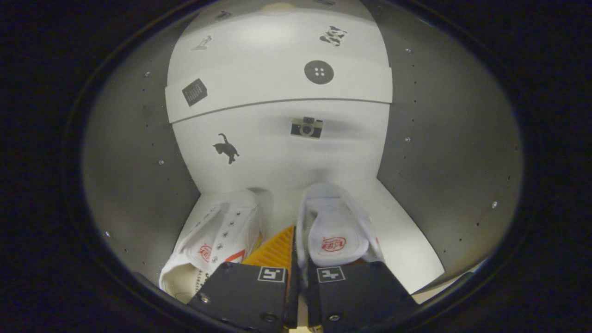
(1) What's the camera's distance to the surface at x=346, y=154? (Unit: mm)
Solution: 230 millimeters
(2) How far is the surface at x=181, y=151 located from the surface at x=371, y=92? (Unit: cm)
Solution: 32.2 centimeters
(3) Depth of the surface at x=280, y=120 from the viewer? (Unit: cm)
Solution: 19.0 centimeters
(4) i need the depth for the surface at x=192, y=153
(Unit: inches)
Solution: 7.8 inches
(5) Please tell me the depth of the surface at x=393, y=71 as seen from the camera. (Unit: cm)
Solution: 14.1 centimeters
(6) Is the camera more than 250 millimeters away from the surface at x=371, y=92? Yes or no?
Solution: No
